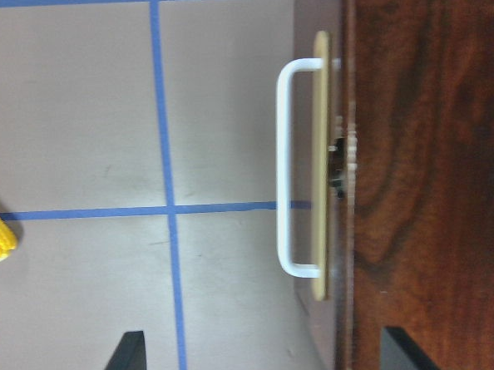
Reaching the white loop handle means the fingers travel 5 centimeters right, 15 centimeters up and 18 centimeters forward.
